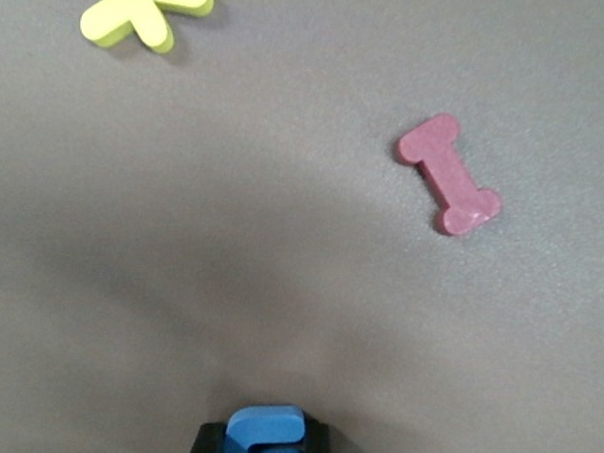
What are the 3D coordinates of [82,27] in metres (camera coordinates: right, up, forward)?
(-0.061, 0.055, 0.146)

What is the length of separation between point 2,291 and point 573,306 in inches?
6.66

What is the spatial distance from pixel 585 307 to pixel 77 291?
0.489 feet

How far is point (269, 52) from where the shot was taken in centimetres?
14.9

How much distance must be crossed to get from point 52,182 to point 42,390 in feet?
0.209

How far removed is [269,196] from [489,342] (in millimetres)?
76

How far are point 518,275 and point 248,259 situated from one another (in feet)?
0.255

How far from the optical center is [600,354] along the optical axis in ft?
0.482

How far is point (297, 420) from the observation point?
0.140 m

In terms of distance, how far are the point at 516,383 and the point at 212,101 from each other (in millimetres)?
120

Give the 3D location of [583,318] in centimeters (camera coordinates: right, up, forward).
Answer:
(8.1, -2.6, 14.7)

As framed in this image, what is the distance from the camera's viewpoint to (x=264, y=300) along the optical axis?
0.151 metres

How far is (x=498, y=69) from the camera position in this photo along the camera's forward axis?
0.146 m

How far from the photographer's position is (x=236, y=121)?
15.0cm

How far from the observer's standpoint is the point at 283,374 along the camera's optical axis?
151 millimetres

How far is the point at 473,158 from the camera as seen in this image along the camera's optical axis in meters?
0.147

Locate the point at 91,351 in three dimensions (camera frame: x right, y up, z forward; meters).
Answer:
(-0.064, -0.038, 0.154)

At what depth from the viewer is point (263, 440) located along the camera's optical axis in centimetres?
13.8
